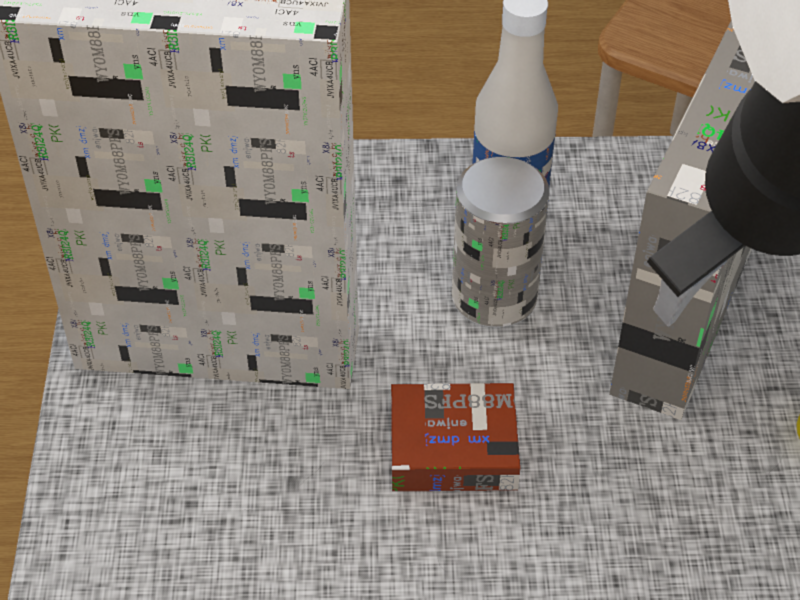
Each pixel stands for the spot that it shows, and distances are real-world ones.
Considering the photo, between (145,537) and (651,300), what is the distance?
376 millimetres

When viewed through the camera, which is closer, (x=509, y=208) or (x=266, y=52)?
(x=266, y=52)

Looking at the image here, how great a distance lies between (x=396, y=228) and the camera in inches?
46.23

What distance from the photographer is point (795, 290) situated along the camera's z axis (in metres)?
1.132

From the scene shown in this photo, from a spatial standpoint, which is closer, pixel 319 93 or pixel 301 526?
pixel 319 93

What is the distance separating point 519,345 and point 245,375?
0.206 m

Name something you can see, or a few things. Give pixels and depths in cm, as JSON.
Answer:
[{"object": "box", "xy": [454, 437], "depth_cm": 100.5}]

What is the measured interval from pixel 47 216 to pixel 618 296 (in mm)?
438

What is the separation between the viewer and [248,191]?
36.23 inches

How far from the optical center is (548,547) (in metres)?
0.982

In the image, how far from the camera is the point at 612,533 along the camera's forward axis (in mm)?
989

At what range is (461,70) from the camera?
8.552ft

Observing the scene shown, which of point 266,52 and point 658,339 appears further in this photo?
point 658,339

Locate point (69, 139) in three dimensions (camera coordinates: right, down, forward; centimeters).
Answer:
(-20.4, -9.9, 90.0)

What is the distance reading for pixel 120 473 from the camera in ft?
3.345

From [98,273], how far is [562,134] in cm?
160.2

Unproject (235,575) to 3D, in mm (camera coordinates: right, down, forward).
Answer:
(-109, 183, 967)

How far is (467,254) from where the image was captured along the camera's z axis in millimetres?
1056
